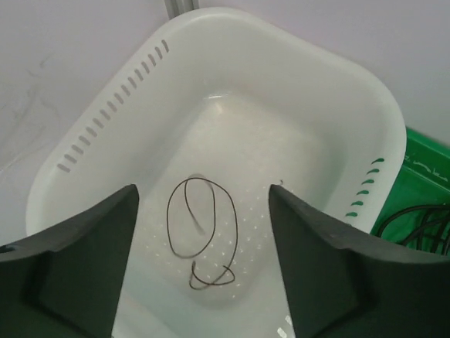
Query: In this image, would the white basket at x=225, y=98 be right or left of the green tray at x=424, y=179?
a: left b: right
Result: a
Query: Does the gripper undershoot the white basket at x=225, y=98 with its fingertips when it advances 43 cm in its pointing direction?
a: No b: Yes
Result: a
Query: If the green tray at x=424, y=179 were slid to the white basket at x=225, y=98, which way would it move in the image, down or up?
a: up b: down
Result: a
